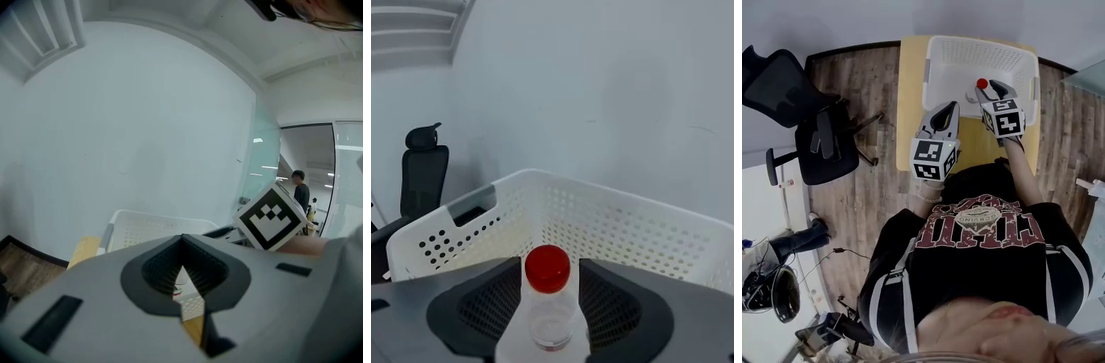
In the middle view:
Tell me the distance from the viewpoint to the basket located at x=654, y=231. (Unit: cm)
20.6 centimetres
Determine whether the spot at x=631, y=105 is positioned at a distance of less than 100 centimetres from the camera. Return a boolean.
True
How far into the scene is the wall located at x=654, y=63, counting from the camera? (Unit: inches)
16.5 inches
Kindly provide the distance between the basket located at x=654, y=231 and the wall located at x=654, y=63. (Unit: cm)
56.9 centimetres
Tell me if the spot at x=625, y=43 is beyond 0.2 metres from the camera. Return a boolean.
True
